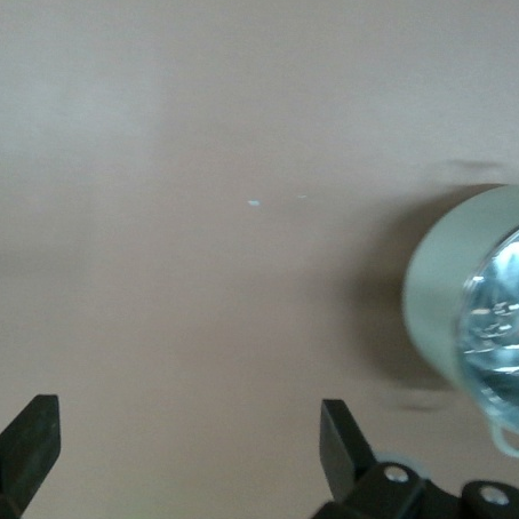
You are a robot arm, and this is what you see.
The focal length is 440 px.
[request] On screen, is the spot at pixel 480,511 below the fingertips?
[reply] Yes.
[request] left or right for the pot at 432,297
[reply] From what I can see, right.
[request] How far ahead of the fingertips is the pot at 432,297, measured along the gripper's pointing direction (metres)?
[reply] 0.293 m.
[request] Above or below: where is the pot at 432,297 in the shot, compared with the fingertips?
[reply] The pot at 432,297 appears above the fingertips in the shot.
